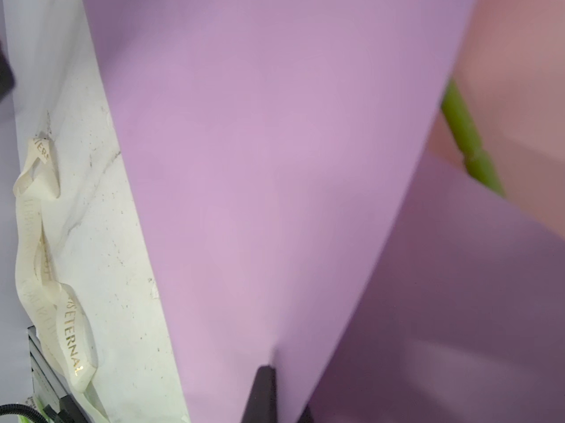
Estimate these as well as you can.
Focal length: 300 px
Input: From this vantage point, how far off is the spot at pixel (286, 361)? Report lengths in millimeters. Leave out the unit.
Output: 127
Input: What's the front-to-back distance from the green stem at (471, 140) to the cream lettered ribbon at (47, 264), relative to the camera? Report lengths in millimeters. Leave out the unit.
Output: 285
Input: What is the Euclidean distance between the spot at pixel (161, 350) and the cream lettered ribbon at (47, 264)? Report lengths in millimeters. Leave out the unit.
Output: 263
